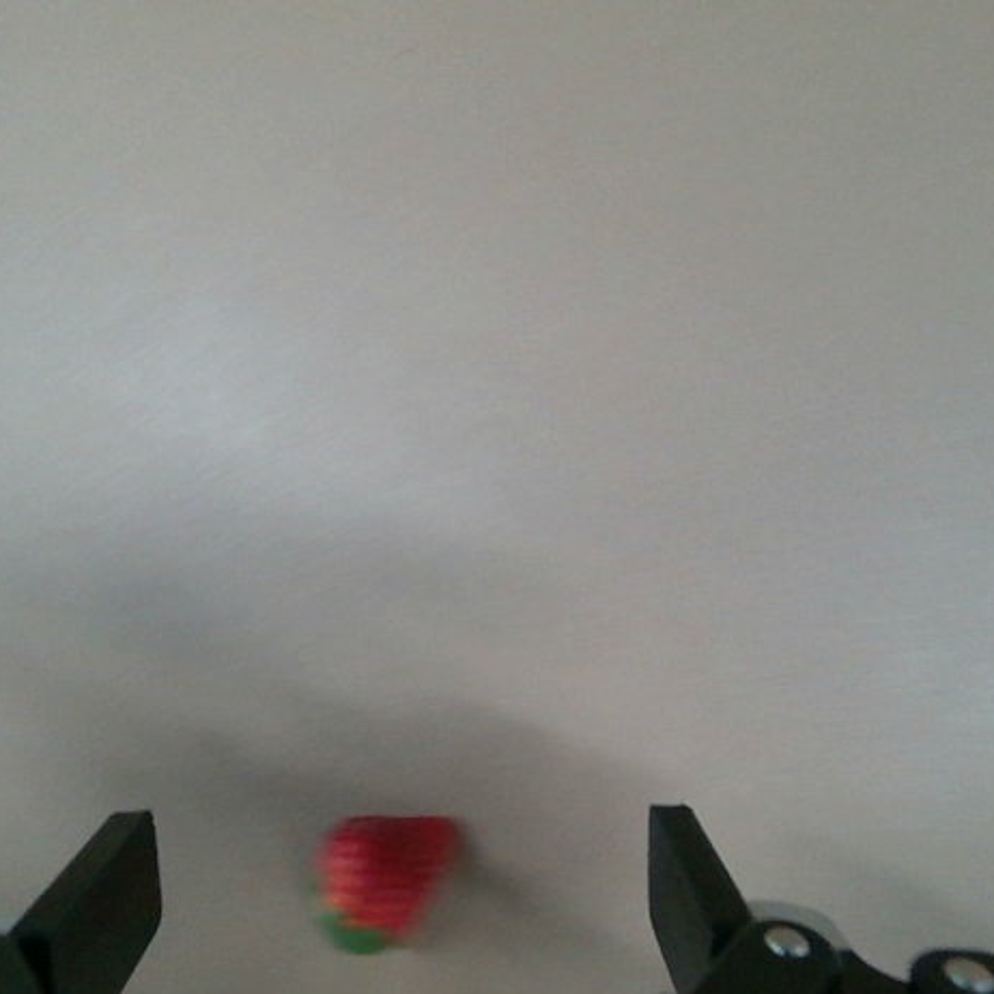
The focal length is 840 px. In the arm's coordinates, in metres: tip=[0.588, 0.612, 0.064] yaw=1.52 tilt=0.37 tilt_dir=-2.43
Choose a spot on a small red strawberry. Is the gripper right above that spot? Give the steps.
Small red strawberry: pixel (379, 865)
Spot straight below the gripper: (472, 778)
Error right in the picture ≈ -0.019 m
Error up in the picture ≈ -0.019 m
Picture right, in the arm's axes = (cos(yaw), sin(yaw)) = (cos(1.52), sin(1.52)) = (0.051, 0.999)
Picture up, in the arm's axes = (-sin(yaw), cos(yaw)) = (-0.999, 0.051)
Move = error right * picture right + error up * picture up = -0.019 * (0.051, 0.999) + (-0.019) * (-0.999, 0.051) = (0.018, -0.020) m
New position = tip + move = (0.588, 0.612) + (0.018, -0.020) = (0.606, 0.592) m
Length of the move = sqrt(0.018^2 + (-0.020)^2) = 0.027 m
Lined up (within 0.02 m)? 0.027 >= 0.02, so no
